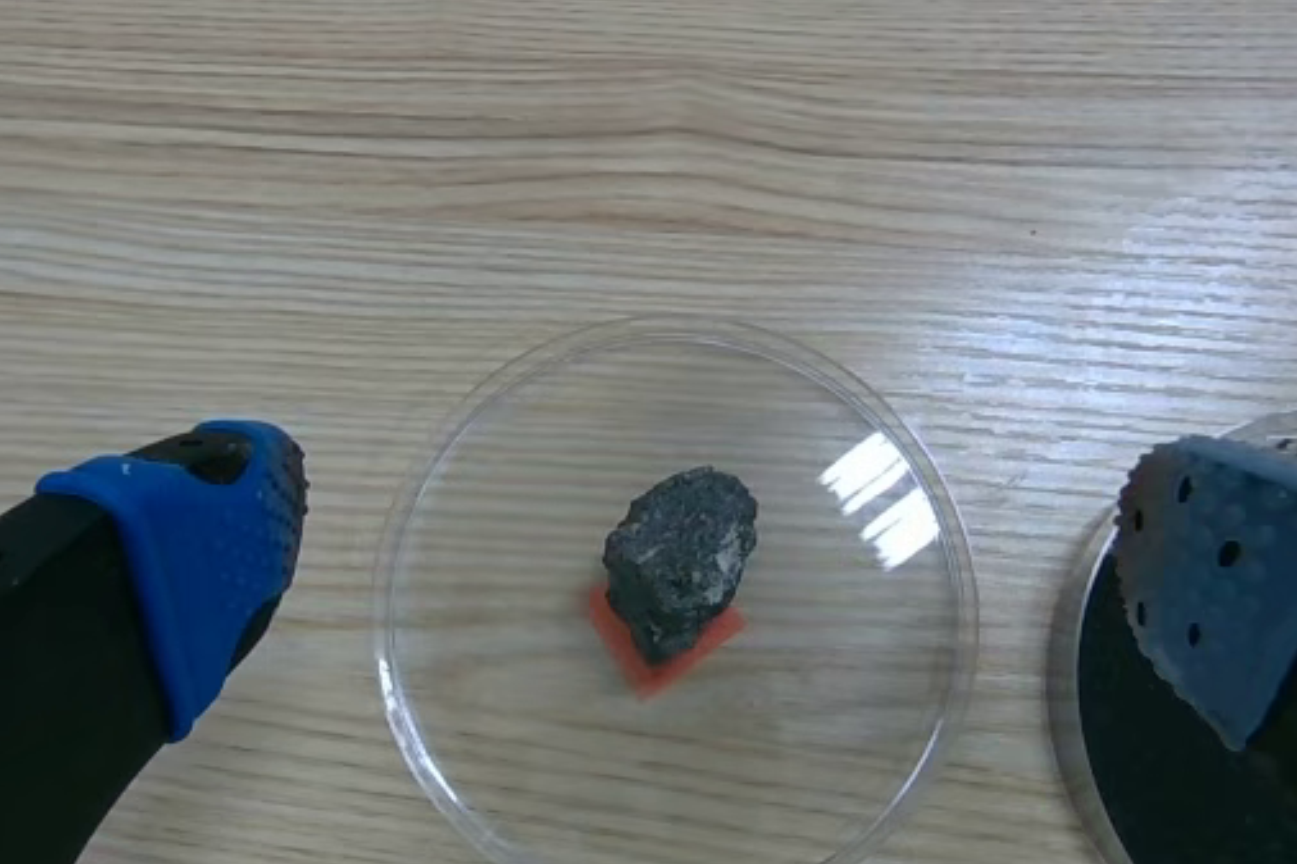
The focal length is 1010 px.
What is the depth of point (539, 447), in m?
0.17
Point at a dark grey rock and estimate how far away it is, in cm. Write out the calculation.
Position in the image: (680, 560)
Endpoints: (621, 617), (743, 486)
Apparent size = √((743 − 621)² + (617 − 486)²) = 179 px
Actual size ≈ 2.9 cm
Depth = focal length × actual size / apparent size = 1010 × 2.9 / 179 = 16.4 cm
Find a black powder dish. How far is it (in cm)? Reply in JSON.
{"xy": [1075, 726], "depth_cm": 15.4}
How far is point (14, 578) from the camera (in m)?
0.07
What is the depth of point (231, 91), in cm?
19.8
